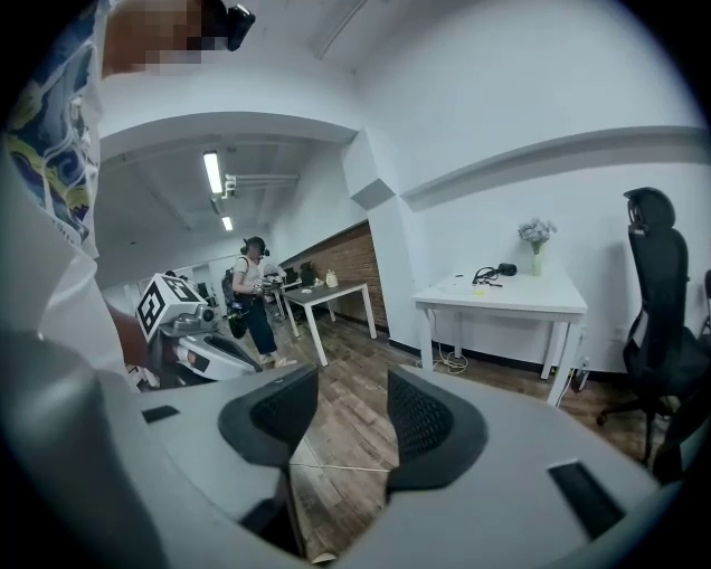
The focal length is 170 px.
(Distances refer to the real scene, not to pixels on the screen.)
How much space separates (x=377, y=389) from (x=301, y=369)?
4.771ft

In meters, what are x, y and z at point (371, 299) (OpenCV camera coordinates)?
(0.226, 0.204, 2.340)

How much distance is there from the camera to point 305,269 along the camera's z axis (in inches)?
148.40

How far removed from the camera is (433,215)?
1.302m

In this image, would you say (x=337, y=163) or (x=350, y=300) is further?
(x=350, y=300)

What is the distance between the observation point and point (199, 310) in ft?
0.627

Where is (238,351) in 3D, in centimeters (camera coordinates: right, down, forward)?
(-15.8, 9.1, 19.3)

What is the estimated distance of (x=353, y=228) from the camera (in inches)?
90.13

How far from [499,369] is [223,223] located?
6.970m

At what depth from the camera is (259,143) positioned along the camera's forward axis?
203.8 cm

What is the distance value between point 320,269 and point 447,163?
2953mm

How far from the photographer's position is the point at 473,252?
1.110m

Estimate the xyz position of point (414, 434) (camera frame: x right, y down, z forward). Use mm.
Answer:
(28, 71, 62)

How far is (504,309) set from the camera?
0.565 m

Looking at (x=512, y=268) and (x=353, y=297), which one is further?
(x=353, y=297)

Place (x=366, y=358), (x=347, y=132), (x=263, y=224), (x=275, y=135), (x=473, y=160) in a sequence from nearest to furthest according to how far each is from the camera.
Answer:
(x=473, y=160), (x=347, y=132), (x=366, y=358), (x=275, y=135), (x=263, y=224)

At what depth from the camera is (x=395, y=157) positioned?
1250 millimetres

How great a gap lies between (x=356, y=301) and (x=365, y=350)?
0.894 meters

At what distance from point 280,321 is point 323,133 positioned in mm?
3716

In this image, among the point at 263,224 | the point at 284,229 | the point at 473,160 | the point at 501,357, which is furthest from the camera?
the point at 263,224

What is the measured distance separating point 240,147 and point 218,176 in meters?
0.648

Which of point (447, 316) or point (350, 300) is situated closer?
point (447, 316)

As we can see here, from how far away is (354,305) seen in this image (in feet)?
8.818
